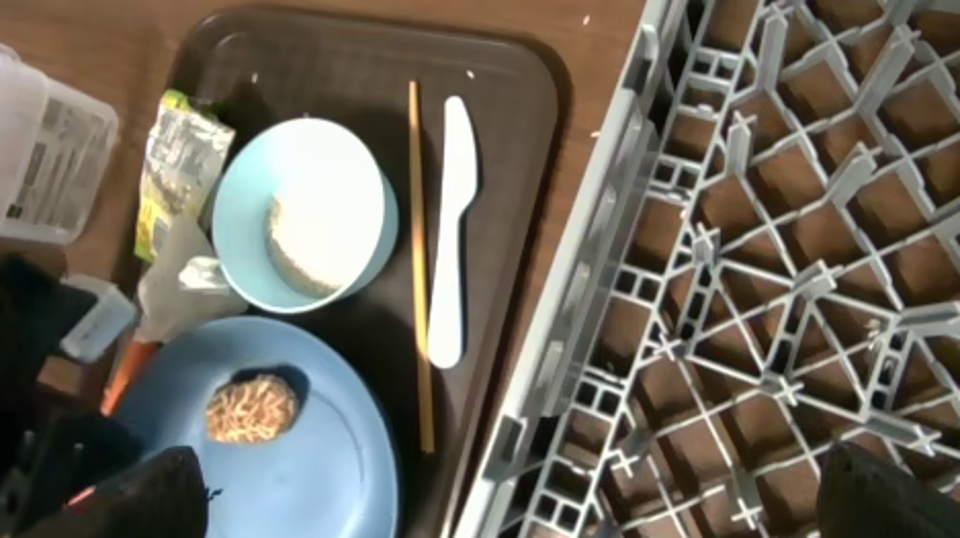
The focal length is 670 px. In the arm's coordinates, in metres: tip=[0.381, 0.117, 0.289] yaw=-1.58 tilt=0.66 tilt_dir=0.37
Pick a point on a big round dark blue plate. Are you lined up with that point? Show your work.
Big round dark blue plate: pixel (308, 498)
Spot straight below the gripper: (662, 411)
Offset right in the picture ≈ -0.223 m
Offset up in the picture ≈ -0.060 m
Picture right, in the arm's axes = (cos(yaw), sin(yaw)) = (cos(-1.58), sin(-1.58)) = (-0.009, -1.000)
Picture up, in the arm's axes = (-sin(yaw), cos(yaw)) = (1.000, -0.009)
Move = offset right * picture right + offset up * picture up = -0.223 * (-0.009, -1.000) + (-0.060) * (1.000, -0.009) = (-0.058, 0.224) m
Target = tip + move = (0.381, 0.117) + (-0.058, 0.224) = (0.323, 0.341) m
Distance to move = sqrt((-0.058)^2 + 0.224^2) = 0.231 m
Lined up (within 0.02 m)? 0.231 >= 0.02, so no
